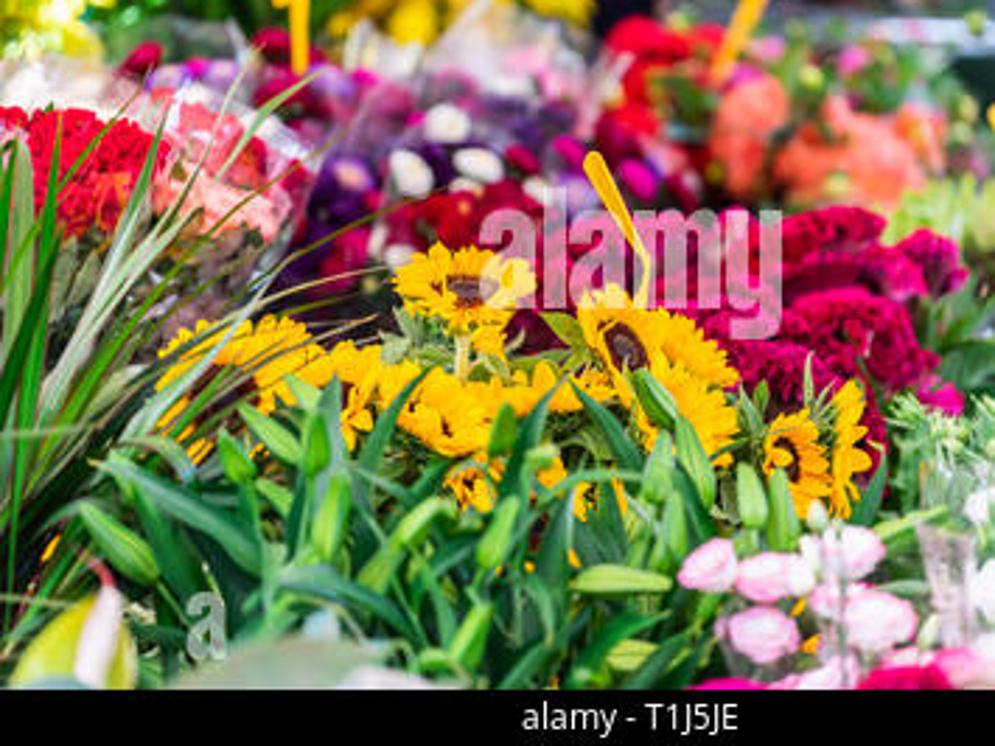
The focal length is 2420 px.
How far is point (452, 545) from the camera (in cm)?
122.2
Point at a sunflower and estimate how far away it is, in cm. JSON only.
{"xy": [250, 360], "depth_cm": 137.3}
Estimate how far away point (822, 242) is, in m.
1.678
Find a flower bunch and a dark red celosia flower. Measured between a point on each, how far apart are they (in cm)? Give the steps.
Flower bunch: at (786, 116), depth ≈ 262.5 cm
Dark red celosia flower: at (861, 337), depth ≈ 156.5 cm
Gap in the image plane ≈ 22.3 cm
Depth gap = 262.5 - 156.5 = 106.0 cm
Distance = √(gap in the image plane² + depth gap²) = √(22.3² + 106.0²) = 108.3 cm
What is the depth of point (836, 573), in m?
1.216
